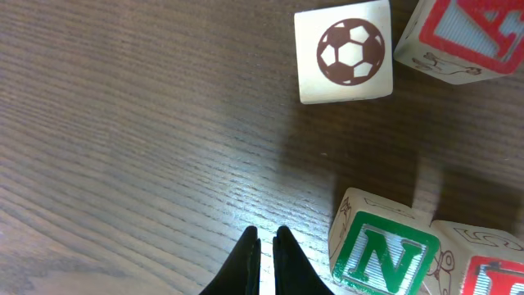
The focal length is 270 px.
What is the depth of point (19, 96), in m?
0.150
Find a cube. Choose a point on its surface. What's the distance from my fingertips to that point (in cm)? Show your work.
Where the fingertips would meet: at (261, 242), depth ≈ 9.5 cm
Cube: at (342, 34), depth ≈ 8.5 cm
Ahead = object depth - fingertip depth = 8.5 - 9.5 = -1.0 cm
Right of the fingertips ≈ 2.6 cm
Down from the fingertips ≈ -7.0 cm
Straight-line distance = sqrt(ahead^2 + right^2 + down^2) = sqrt((-1.0)^2 + 2.6^2 + (-7.0)^2) = 7.5 cm
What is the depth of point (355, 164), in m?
0.119
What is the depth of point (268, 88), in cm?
12.2
